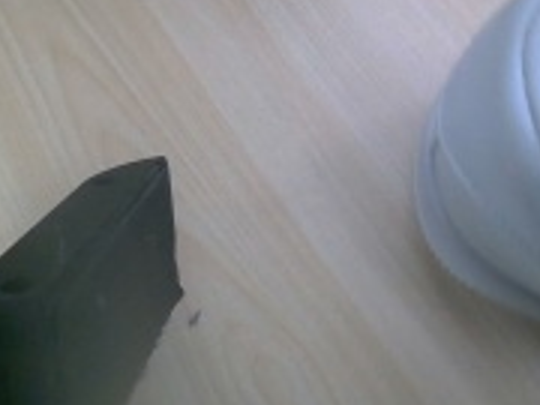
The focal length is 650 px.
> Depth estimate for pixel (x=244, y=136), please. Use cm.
around 22.7 centimetres
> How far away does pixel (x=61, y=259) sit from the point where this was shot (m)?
around 0.075 metres
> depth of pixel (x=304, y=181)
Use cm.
around 22.0 centimetres
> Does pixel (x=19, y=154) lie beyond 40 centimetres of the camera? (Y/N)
N
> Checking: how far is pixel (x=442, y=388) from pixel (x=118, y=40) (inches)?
around 6.5 inches
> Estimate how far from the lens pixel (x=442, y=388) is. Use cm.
around 19.8 centimetres
